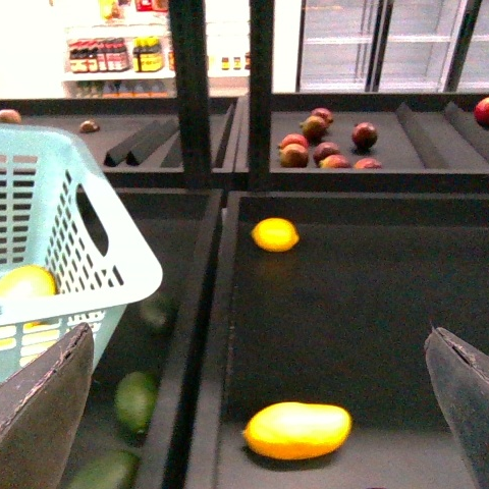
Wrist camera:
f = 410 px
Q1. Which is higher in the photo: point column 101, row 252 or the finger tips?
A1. point column 101, row 252

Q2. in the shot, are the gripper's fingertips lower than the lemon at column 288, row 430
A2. no

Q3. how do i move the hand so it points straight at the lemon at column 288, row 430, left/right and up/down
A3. 59 mm right, 322 mm down

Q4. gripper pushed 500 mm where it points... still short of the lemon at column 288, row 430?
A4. no

